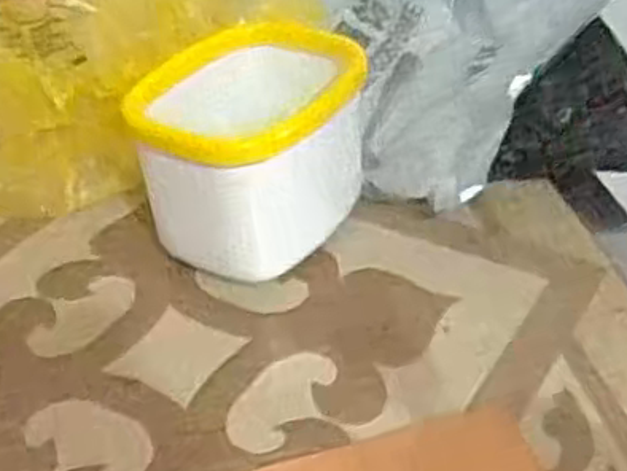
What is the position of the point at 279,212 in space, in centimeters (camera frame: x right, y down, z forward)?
(-2.2, -1.5, 64.7)

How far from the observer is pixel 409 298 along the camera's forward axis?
2.172ft

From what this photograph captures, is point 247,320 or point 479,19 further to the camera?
point 479,19

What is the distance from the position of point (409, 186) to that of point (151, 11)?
23.8 centimetres

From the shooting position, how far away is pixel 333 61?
26.64 inches

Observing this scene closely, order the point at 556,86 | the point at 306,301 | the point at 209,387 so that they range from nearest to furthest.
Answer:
the point at 209,387 < the point at 306,301 < the point at 556,86

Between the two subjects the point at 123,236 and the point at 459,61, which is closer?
the point at 123,236

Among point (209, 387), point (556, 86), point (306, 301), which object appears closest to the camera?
point (209, 387)

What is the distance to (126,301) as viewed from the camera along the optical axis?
66.4 cm

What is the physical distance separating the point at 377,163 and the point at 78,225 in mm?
231

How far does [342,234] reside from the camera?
2.341 ft

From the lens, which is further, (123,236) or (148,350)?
(123,236)

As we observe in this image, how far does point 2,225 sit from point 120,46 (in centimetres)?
16.3

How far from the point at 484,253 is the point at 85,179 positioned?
0.992 feet

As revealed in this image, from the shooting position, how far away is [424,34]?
848 mm

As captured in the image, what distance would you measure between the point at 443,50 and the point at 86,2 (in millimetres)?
292

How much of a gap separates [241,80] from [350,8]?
0.705ft

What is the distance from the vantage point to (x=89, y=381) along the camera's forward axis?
60.4cm

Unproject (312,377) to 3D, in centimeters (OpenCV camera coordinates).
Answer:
(0.0, 8.5, 58.9)

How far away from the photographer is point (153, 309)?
65.6cm

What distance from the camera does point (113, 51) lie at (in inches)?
30.15

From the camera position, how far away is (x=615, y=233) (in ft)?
2.269

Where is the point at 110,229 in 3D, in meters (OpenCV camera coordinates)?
(-0.146, -0.004, 0.720)
